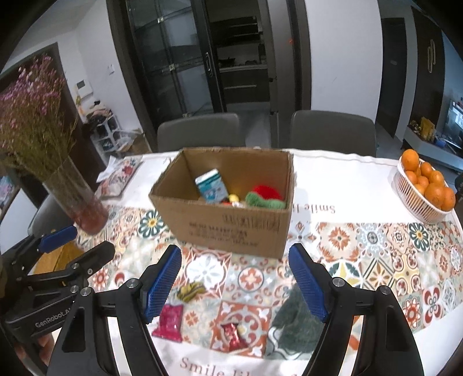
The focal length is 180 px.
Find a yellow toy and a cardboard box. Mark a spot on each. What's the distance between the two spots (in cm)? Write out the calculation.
Yellow toy: at (189, 291), depth ≈ 28.2 cm
Cardboard box: at (231, 223), depth ≈ 26.2 cm
Offset across the image ≈ 15.0 cm
Depth offset = 28.2 − 26.2 = 2.0 cm
Total distance = √(offset across the image² + depth offset²) = √(15.0² + 2.0²) = 15.1 cm
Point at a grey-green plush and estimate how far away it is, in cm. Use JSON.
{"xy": [295, 318], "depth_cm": 20.4}
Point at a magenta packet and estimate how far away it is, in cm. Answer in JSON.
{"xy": [169, 320], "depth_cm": 24.8}
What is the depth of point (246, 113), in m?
2.796
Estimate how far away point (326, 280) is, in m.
0.076
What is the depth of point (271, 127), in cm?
163.9
